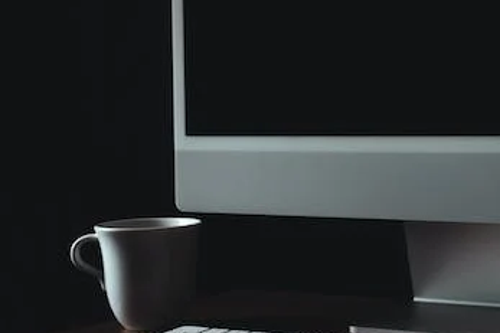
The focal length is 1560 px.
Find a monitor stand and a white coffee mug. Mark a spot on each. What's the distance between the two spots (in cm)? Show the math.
Monitor stand: at (469, 283), depth ≈ 133.6 cm
White coffee mug: at (144, 267), depth ≈ 127.4 cm
Gap across the image ≈ 26.6 cm
Depth gap = 133.6 - 127.4 = 6.2 cm
Total distance = √(gap across the image² + depth gap²) = √(26.6² + 6.2²) = 27.3 cm
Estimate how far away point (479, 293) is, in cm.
133.4
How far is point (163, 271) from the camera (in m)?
1.28
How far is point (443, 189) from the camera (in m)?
1.23
